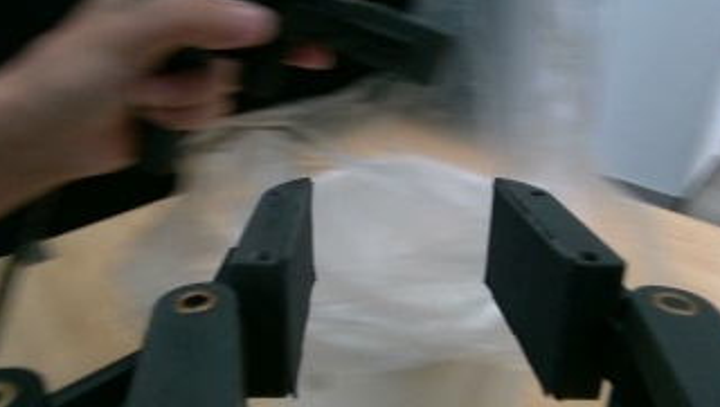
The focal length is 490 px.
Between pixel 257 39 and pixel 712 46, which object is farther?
pixel 712 46

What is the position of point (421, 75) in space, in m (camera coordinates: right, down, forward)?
(0.026, -0.054, 0.205)

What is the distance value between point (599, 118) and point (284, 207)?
1.916 metres

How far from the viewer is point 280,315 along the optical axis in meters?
0.074

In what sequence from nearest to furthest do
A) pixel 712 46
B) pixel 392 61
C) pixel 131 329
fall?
pixel 392 61 → pixel 131 329 → pixel 712 46

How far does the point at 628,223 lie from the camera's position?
510 mm

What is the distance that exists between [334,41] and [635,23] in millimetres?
1730

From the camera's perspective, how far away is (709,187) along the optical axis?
1.821 metres

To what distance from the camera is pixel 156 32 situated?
177mm

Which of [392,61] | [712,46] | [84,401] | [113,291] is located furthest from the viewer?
[712,46]

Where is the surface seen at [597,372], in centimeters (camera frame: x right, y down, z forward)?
(3.6, 2.5, 7.4)

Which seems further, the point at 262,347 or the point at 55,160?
the point at 55,160

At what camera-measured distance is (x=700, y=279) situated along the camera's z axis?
42.8cm

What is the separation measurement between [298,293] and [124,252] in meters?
0.449

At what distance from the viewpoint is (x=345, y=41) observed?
0.649ft

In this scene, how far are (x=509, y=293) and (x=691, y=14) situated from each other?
5.926ft

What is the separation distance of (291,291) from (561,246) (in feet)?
0.138

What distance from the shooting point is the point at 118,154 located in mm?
224

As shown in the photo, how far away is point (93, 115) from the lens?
19.9cm

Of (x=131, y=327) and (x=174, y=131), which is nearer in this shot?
(x=174, y=131)

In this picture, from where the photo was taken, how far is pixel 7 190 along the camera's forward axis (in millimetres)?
210

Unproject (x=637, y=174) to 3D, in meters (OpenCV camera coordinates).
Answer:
(1.010, -0.107, 1.770)
